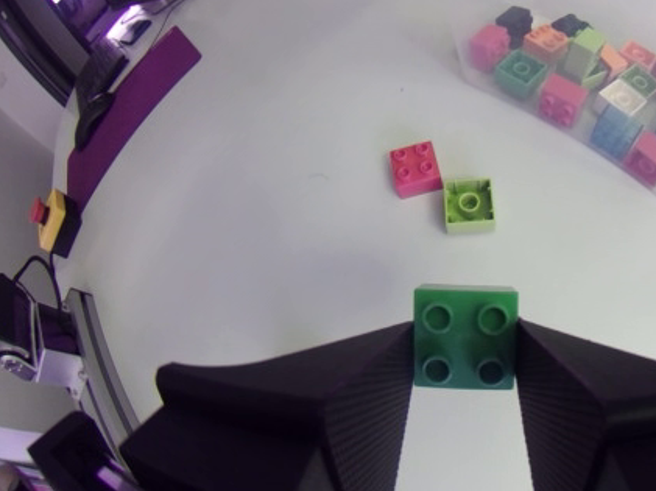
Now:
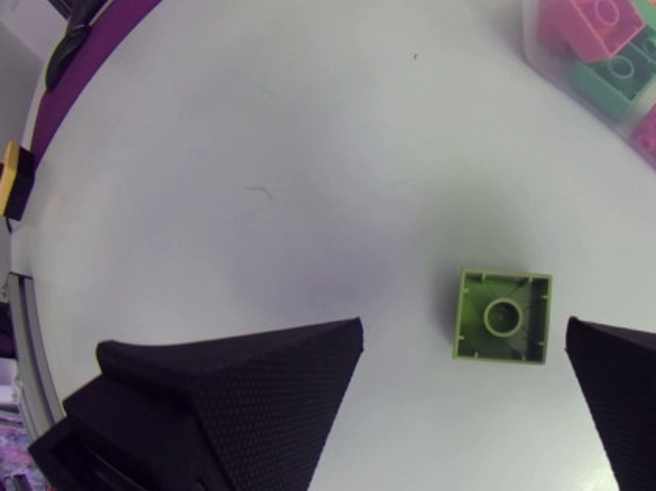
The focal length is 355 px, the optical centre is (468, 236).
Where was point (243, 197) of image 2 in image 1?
[308, 180]
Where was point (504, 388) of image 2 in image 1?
[482, 254]
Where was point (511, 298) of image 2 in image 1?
[472, 192]
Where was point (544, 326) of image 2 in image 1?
[491, 201]
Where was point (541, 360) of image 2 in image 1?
[493, 219]
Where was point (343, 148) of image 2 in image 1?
[370, 144]
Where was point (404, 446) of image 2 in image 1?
hidden
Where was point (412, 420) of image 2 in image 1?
[430, 283]
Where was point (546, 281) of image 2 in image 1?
[488, 181]
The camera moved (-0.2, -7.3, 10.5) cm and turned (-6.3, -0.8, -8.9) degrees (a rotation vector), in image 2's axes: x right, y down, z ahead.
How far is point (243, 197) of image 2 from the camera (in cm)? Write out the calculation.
In image 1: (308, 180)
Lens distortion: too large to triangulate
Depth by eye: about 15.1 cm
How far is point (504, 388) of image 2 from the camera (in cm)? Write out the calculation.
In image 1: (482, 254)
Lens distortion: too large to triangulate
Depth by eye: about 13.2 cm
